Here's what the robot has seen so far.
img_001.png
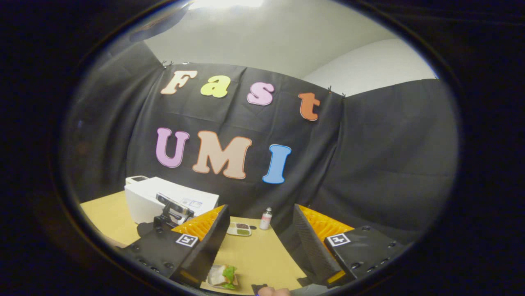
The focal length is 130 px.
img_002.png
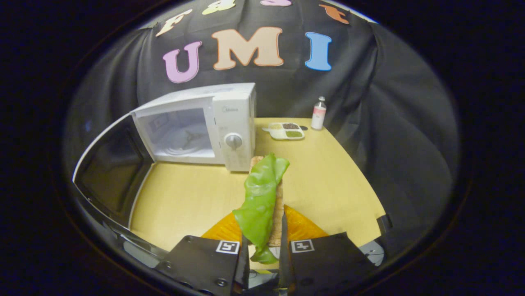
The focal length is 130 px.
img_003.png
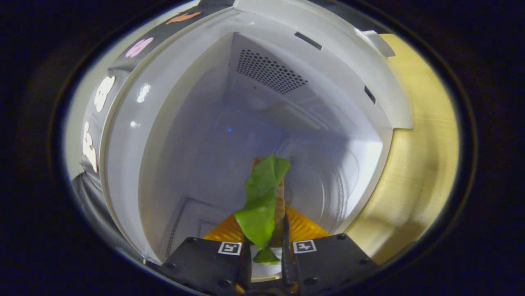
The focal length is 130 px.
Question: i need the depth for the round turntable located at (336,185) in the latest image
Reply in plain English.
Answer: It's 5.9 inches away.

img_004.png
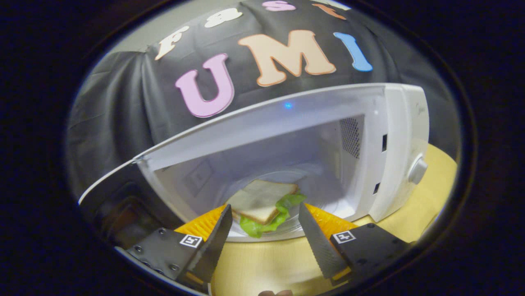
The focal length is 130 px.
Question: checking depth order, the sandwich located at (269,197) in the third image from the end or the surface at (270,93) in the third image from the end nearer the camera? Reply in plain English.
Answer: Pretty sure it's the sandwich located at (269,197) in the third image from the end.

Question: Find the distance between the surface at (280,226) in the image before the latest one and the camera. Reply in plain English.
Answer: The camera is 3.7 inches from the surface at (280,226) in the image before the latest one.

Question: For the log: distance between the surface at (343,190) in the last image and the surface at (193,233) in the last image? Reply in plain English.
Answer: About 10.2 inches apart.

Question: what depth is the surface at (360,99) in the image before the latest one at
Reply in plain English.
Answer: The depth is 3.4 inches.

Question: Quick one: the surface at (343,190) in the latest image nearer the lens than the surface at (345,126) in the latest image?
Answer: no

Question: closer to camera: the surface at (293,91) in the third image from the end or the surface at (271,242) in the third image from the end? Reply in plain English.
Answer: Should be the surface at (271,242) in the third image from the end.

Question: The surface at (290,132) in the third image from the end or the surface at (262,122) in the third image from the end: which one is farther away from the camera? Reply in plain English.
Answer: The surface at (262,122) in the third image from the end sits farther back.

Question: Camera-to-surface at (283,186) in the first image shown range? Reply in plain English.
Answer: Around 37.4 inches.

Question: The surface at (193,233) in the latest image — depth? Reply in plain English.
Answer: About 2.6 inches.

